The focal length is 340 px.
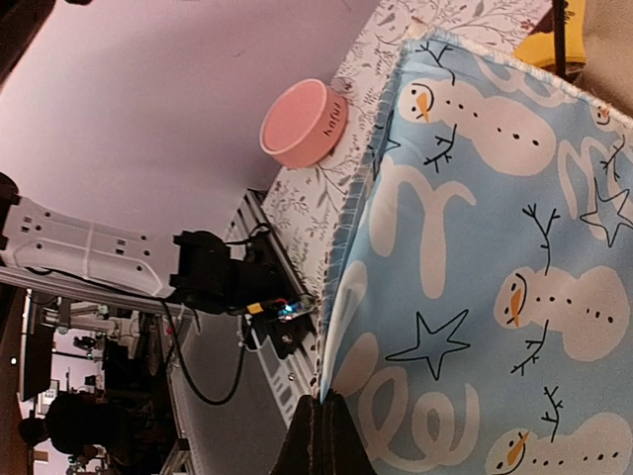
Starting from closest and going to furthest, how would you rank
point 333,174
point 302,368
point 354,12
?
point 302,368
point 333,174
point 354,12

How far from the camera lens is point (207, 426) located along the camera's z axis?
544mm

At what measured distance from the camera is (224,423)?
0.493 metres

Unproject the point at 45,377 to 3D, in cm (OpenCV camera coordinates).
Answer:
(-74.1, 38.4, 64.8)

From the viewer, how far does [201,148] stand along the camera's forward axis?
0.533 metres

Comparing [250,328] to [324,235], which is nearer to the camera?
[324,235]

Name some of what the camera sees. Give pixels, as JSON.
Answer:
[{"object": "light blue snowman mat", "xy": [485, 257]}]

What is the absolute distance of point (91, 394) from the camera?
227.7 cm

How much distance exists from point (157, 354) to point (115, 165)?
0.814m

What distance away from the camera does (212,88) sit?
0.478 metres

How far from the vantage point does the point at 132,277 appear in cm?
31.9

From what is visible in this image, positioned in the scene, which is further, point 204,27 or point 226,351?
point 226,351

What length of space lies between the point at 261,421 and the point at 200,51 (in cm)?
53.9

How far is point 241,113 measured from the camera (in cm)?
52.1

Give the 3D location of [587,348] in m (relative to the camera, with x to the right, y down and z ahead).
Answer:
(0.113, 0.047, 0.104)

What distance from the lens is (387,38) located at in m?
0.386

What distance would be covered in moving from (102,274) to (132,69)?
0.309 metres

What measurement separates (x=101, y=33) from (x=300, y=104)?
12.45 inches
